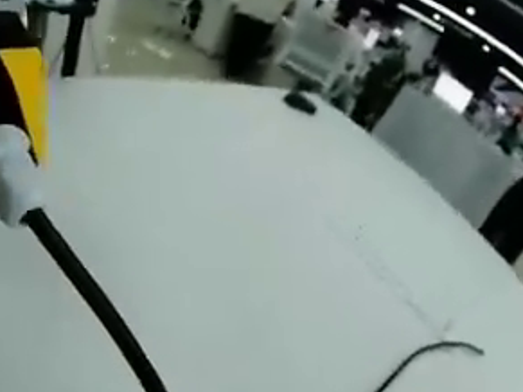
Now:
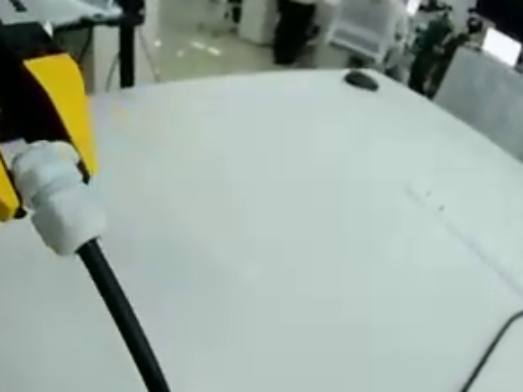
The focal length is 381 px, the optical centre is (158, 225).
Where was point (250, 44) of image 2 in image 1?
[202, 52]
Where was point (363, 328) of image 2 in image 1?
[261, 337]
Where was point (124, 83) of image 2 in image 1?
[66, 71]
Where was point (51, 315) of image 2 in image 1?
out of view
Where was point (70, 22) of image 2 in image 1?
[26, 5]
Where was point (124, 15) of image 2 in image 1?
[77, 4]
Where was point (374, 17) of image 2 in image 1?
[328, 44]
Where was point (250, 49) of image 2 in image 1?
[201, 58]
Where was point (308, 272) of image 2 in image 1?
[212, 276]
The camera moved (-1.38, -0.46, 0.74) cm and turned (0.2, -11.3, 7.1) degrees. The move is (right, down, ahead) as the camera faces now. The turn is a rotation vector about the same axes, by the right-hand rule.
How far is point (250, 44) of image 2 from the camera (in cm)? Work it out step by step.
In image 1: (202, 52)
Lens distortion: too large to triangulate
Depth by eye ≈ 385.2 cm
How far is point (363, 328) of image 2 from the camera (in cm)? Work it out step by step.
In image 1: (261, 337)
Lens distortion: too large to triangulate
Depth by eye ≈ 29.8 cm
